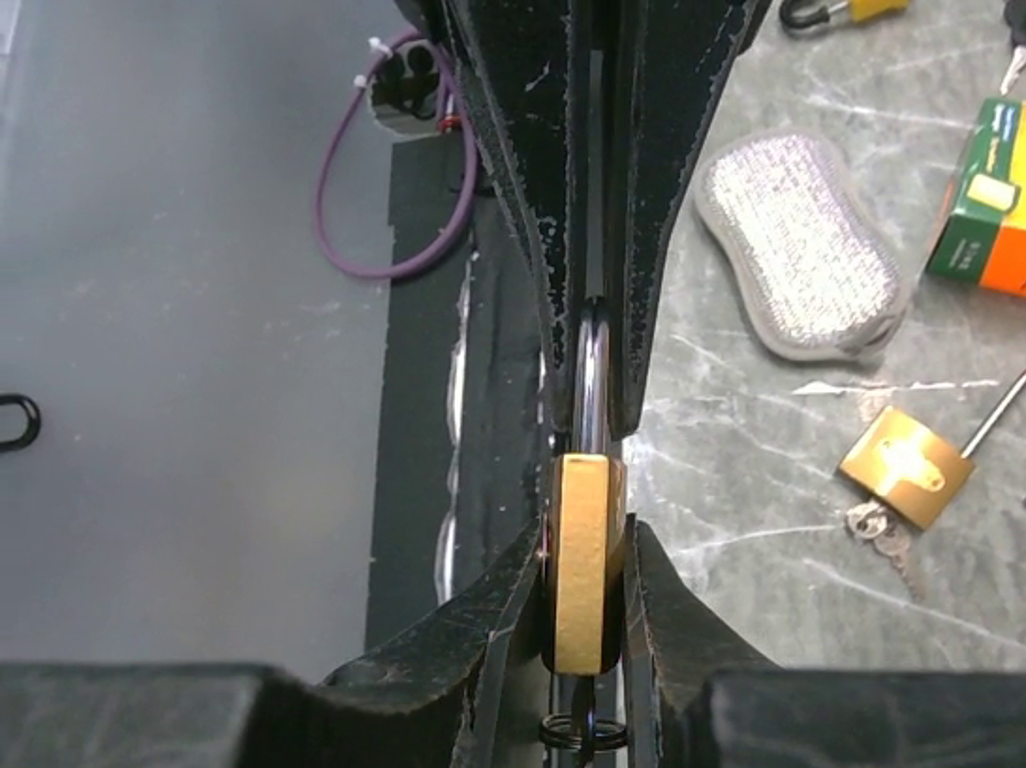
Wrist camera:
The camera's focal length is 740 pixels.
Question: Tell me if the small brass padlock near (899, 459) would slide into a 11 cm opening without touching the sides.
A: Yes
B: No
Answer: A

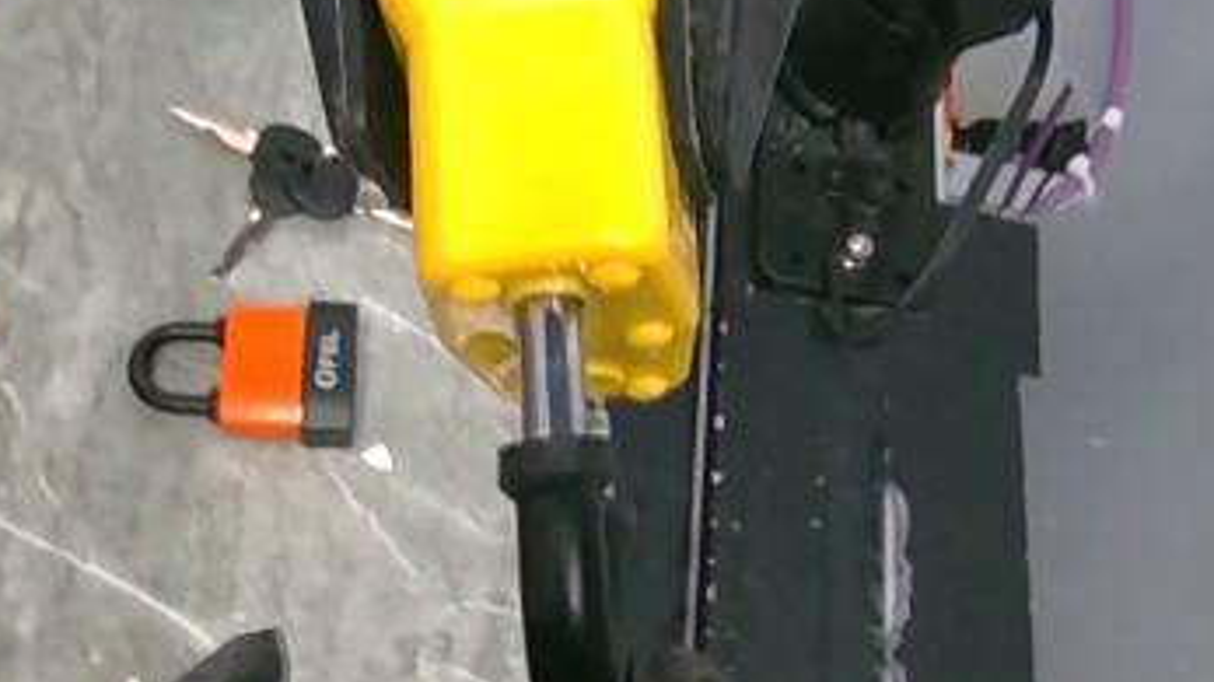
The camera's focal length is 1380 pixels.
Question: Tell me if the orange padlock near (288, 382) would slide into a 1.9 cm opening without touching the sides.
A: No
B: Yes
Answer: A

